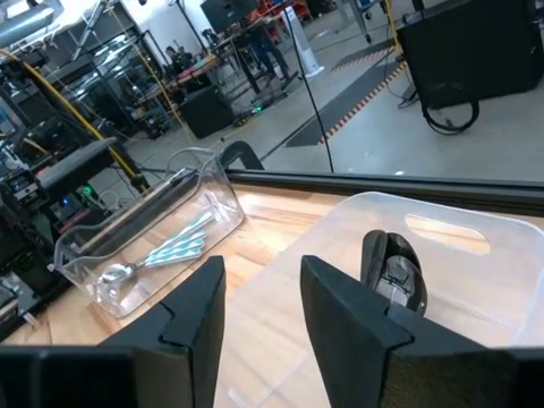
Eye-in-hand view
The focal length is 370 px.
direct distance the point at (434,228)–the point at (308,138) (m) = 2.8
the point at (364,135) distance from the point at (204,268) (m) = 2.7
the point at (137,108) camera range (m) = 4.5
